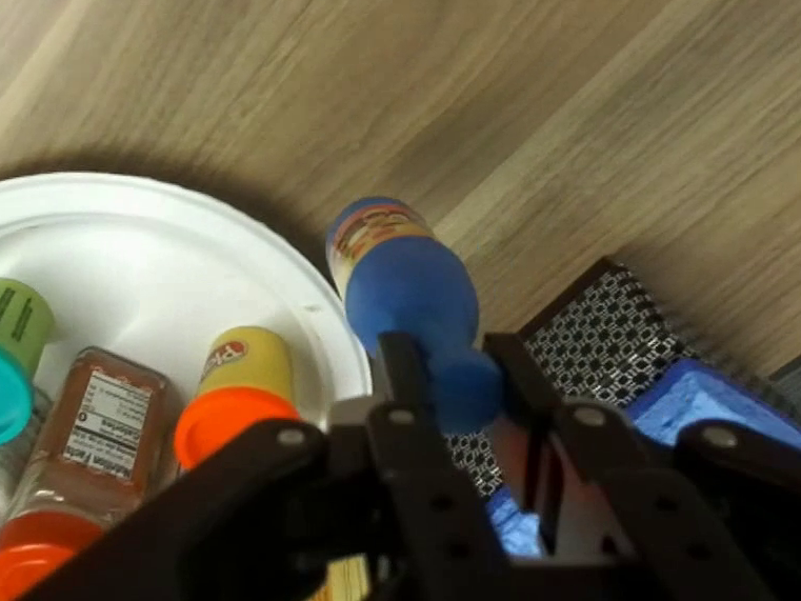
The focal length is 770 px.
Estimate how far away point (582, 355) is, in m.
0.292
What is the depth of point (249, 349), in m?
0.317
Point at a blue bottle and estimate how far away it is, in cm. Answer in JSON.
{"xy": [404, 283], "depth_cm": 18.3}
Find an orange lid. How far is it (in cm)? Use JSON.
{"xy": [43, 536], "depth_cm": 25.6}
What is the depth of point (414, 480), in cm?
10.2
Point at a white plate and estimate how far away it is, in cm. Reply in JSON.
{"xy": [156, 267], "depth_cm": 31.8}
